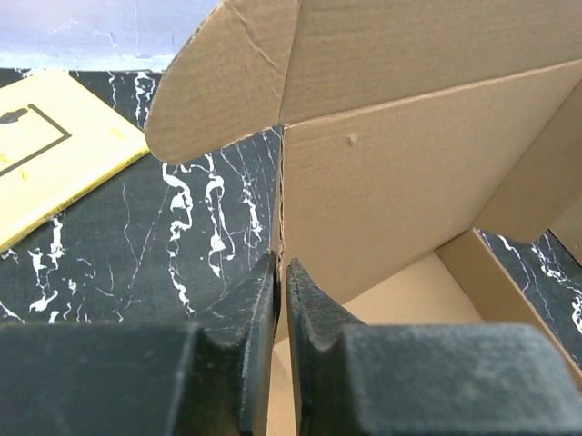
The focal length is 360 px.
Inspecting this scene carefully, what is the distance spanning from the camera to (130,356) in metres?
0.03

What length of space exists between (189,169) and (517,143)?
314mm

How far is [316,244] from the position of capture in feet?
0.70

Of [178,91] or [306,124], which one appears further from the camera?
[306,124]

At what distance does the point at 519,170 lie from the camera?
12.22 inches

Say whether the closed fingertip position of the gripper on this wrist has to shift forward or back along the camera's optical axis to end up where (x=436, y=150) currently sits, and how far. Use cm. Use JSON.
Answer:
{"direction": "forward", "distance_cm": 5.8}

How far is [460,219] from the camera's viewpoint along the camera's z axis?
346 millimetres

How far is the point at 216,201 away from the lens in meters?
0.39

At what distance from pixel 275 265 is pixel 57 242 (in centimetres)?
27.5

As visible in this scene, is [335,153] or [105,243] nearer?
[335,153]

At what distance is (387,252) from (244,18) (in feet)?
0.83

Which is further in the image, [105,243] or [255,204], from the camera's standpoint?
[255,204]

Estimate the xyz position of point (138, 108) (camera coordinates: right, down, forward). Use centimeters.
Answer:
(-17.4, -13.4, 42.2)

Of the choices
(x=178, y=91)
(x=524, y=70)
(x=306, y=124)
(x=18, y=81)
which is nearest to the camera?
(x=178, y=91)

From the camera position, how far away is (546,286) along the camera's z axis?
18.45 inches

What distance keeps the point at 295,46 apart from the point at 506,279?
1.200 ft

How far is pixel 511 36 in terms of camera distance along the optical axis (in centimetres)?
16.4

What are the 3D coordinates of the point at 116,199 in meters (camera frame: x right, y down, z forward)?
(-0.169, -0.021, 0.358)

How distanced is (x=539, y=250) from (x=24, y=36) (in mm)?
710

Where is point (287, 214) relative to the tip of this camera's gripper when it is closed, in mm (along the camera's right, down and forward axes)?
(3, -22, 18)

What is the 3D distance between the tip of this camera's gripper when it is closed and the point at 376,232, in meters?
0.13

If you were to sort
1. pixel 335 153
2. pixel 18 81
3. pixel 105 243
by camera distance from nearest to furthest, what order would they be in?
pixel 335 153, pixel 105 243, pixel 18 81

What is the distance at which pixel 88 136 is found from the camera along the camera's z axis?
0.37 metres

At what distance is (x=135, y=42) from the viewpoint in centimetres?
44.2

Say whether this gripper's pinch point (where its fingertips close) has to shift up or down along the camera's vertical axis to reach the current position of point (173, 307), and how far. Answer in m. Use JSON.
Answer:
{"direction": "down", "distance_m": 0.060}

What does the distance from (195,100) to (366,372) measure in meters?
0.09

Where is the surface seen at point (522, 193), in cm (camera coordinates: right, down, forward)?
(21.7, -2.4, 32.2)
